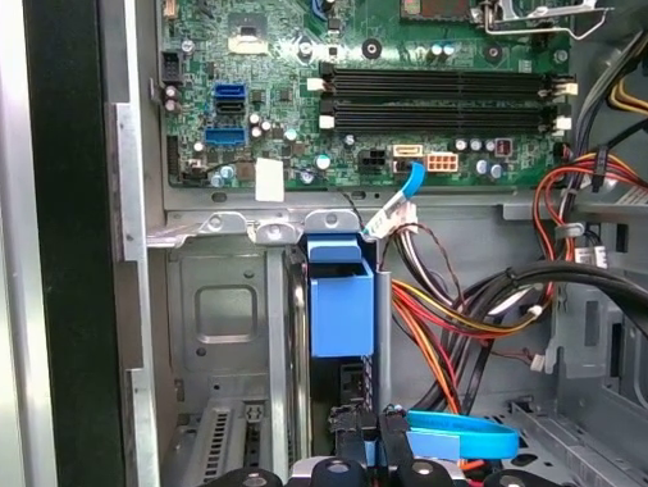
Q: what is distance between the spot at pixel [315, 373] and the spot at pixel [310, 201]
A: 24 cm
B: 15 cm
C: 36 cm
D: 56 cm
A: B
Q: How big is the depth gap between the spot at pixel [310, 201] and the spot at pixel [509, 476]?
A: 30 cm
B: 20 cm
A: B
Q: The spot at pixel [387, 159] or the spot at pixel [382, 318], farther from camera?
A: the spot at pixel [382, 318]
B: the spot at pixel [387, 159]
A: B
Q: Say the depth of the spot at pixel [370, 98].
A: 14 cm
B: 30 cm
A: B
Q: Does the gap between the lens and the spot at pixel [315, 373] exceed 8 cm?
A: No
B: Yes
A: B
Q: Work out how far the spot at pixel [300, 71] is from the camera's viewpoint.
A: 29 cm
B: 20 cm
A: A
